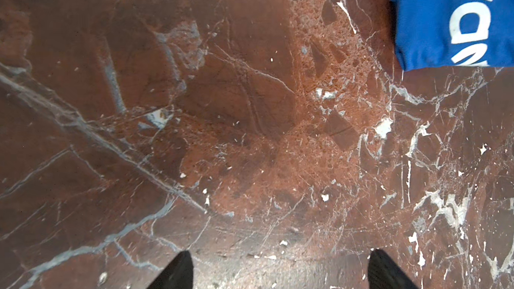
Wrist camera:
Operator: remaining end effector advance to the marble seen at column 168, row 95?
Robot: 7 centimeters.
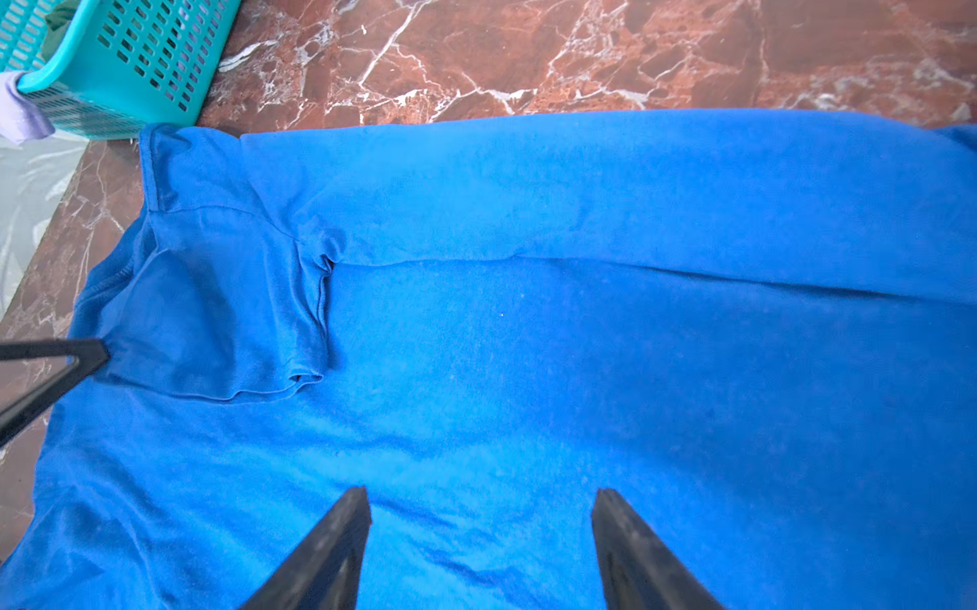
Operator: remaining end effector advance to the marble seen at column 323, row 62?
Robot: 32 centimeters.
